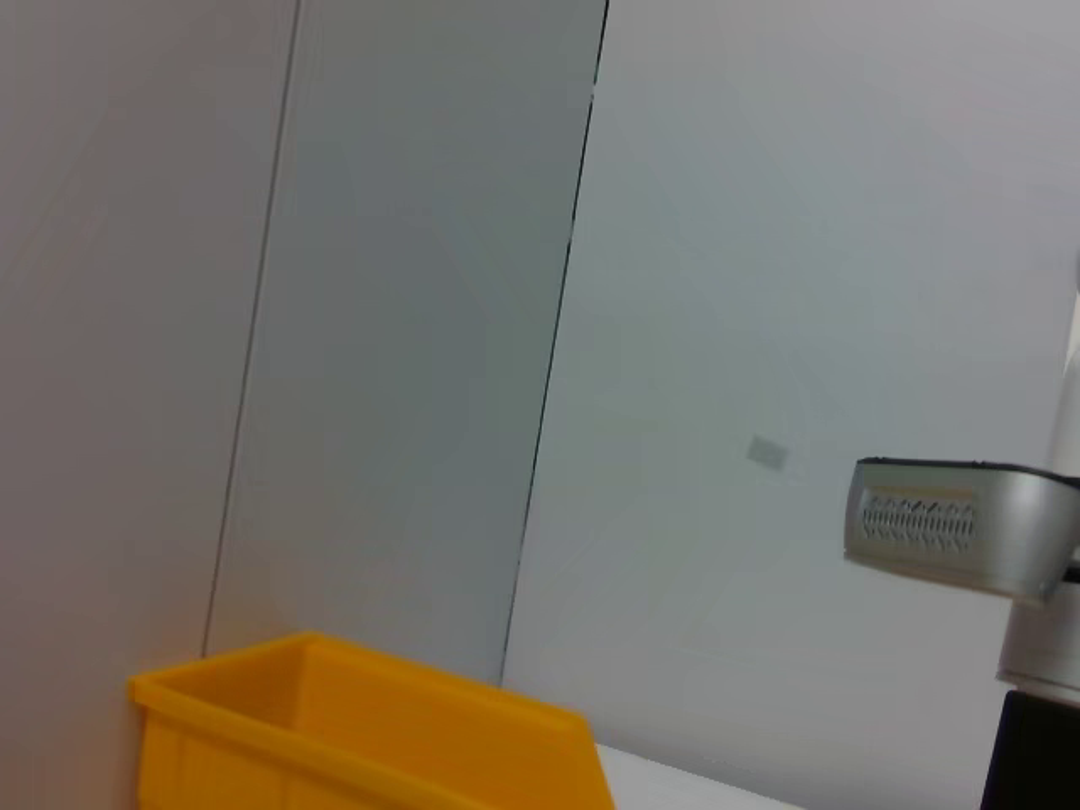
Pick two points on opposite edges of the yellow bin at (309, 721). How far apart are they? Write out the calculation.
Physical span ≈ 21.8 cm
Edges: (145, 721), (584, 721)
Span in pixels = 584 - 145 = 439 px
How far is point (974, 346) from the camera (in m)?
0.81
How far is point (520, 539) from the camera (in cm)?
93.9
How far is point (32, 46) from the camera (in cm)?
39.9
